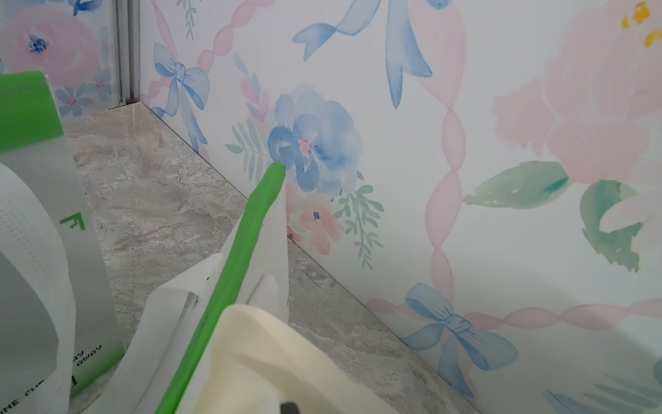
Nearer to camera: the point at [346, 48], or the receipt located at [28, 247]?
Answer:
receipt located at [28, 247]
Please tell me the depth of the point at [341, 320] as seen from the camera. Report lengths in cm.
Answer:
47.1
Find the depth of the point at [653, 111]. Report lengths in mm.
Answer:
306
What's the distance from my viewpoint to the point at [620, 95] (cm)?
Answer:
31.1
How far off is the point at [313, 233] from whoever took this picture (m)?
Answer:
0.530
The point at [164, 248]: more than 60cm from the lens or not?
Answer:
No
